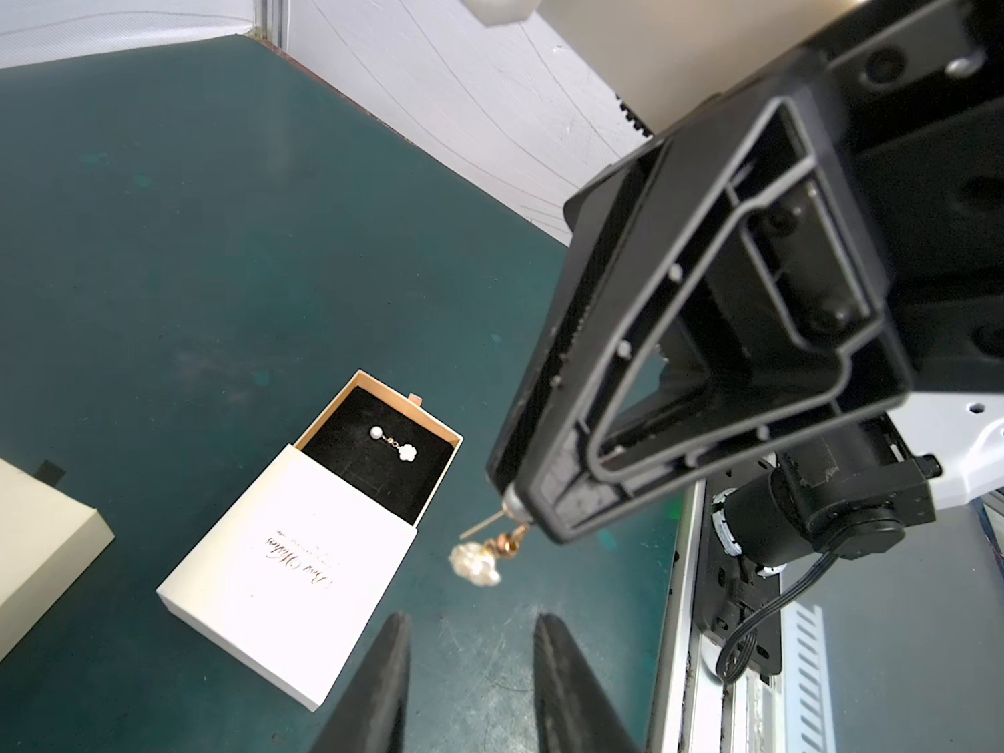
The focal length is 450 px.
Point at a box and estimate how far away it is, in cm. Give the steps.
Location: (278, 585)
Opposite edges: (255, 481), (391, 577)
Apparent span = sqrt((391 - 255)^2 + (577 - 481)^2) = 166 px
True span ≈ 8.8 cm
Distance from the camera = focal length * true span / apparent span = 450 * 8.8 / 166 = 23.9 cm
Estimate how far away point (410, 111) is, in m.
0.600
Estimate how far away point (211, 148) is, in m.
0.433
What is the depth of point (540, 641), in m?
0.091
